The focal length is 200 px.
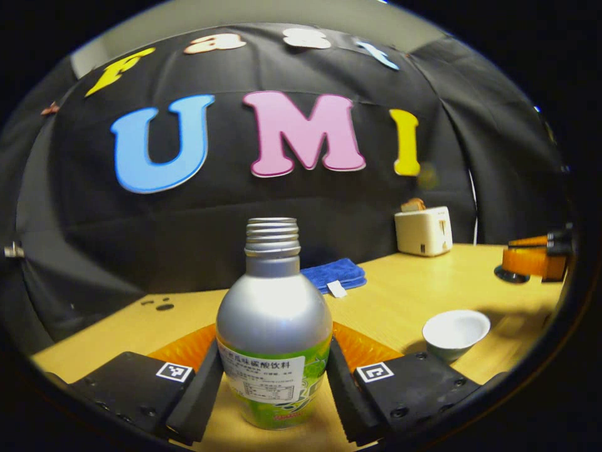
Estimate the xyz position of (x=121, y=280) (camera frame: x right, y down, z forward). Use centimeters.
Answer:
(-58.0, 20.6, 43.5)

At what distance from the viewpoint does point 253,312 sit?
3.21 inches

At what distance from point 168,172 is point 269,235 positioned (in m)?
0.527

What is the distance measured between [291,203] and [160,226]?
0.396 meters

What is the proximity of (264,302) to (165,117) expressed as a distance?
2.139 feet

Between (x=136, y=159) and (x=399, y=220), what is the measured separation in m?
0.955

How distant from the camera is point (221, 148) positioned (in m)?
0.493

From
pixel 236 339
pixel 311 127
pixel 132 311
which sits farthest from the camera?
pixel 311 127

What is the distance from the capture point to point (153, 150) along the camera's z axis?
1.387 feet

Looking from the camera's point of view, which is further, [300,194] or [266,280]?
[300,194]

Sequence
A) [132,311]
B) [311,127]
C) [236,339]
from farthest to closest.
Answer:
[311,127] → [132,311] → [236,339]

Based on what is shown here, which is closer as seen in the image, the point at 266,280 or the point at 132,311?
the point at 266,280

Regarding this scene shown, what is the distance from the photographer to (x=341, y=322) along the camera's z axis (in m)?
0.321

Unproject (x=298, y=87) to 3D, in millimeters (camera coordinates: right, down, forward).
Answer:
(11, -534, 531)

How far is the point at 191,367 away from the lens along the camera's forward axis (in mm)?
60

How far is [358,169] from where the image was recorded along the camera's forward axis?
2.104 ft

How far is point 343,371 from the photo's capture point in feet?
0.234

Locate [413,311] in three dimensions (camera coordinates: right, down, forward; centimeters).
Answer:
(21.9, 17.7, 30.5)

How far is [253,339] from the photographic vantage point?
75 mm

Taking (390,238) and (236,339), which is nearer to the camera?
(236,339)

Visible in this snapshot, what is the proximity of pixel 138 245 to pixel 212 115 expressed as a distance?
501 millimetres

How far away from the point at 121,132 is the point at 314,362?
753mm

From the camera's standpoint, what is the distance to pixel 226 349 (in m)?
0.080
